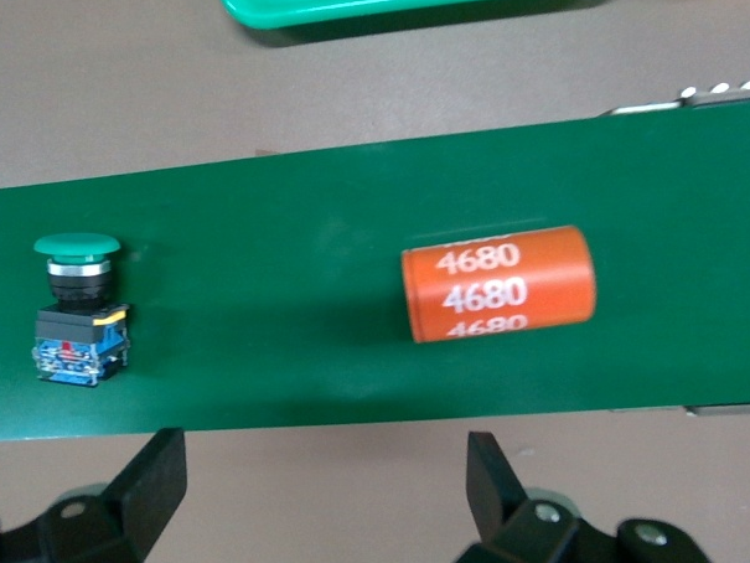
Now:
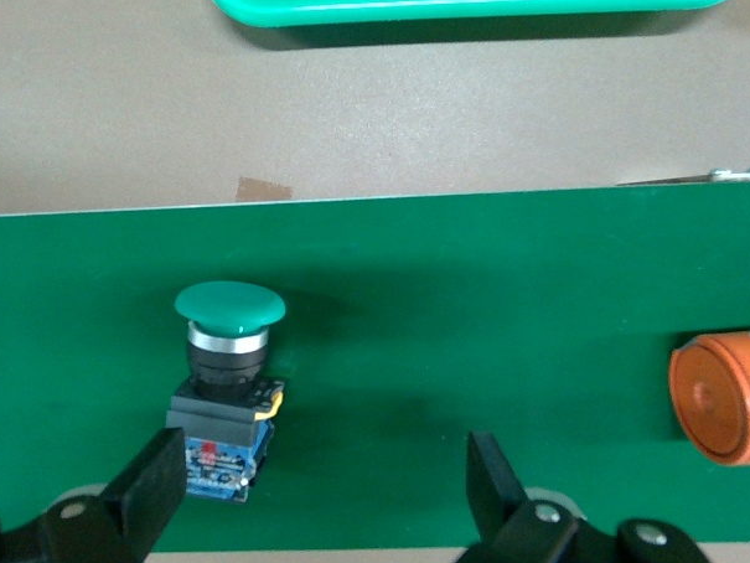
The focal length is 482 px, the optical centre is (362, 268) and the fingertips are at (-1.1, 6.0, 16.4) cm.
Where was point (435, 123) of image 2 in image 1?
[408, 95]
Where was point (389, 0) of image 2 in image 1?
out of view
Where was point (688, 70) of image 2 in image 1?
[614, 34]
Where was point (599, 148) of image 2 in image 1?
[544, 104]
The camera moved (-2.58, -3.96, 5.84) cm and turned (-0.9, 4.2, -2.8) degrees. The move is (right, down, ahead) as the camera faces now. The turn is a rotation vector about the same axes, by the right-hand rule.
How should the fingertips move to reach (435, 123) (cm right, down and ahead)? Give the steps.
Match in image 1: (408, 95)
Lens distortion: small
Without the rotation = (408, 95) rotated by (0.9, -4.2, 2.8) degrees = (381, 89)
Shift in x = 381 - 435 = -54 px
Pixels from centre = 381 - 362 = 19 px
Depth = (focal length * move right - pixels from centre * move ahead) / shift = (482 * (-2.58) - 19 * 5.84) / (-54) = (-1243.56 - 110.96) / (-54) = -1354.52 / (-54) = 25.1 cm
Right of the camera = (x - centre x) * depth / focal length = (435 - 362) * 25.1 / 482 = 3.8 cm
Down from the camera = (y - centre y) * depth / focal length = (123 - 268) * 25.1 / 482 = -7.6 cm
Offset = (right, down, depth) - fingertips = (3.8, -7.6, 25.1) - (-1.1, 6.0, 16.4) = (4.9, -13.6, 8.7) cm
Would the fingertips close on that exact spot? no
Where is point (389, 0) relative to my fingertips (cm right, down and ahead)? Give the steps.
Match in image 1: out of view, so can't triangulate
Depth: about 21.9 cm
Right of the camera = (x - centre x) * depth / focal length = (389 - 362) * 21.9 / 482 = 1.2 cm
Down from the camera = (y - centre y) * depth / focal length = (0 - 268) * 21.9 / 482 = -12.2 cm
Offset = (right, down, depth) - fingertips = (1.2, -12.2, 21.9) - (-1.1, 6.0, 16.4) = (2.3, -18.2, 5.5) cm
Would the fingertips close on that exact spot? no
